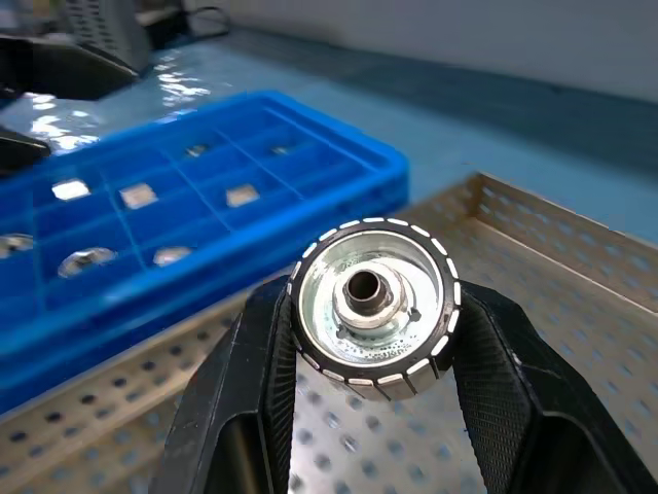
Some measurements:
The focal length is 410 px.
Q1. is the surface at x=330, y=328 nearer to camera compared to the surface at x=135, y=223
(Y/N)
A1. Y.

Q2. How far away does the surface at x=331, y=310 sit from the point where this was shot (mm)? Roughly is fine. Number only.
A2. 92

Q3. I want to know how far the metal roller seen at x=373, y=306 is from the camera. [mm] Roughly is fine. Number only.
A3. 83

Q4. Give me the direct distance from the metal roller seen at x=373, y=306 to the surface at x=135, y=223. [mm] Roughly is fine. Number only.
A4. 271

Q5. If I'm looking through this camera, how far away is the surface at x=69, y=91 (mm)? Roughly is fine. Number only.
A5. 198

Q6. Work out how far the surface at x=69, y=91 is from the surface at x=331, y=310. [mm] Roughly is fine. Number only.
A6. 190

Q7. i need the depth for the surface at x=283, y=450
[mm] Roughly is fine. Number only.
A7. 70

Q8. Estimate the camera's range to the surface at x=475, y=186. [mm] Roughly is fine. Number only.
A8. 305

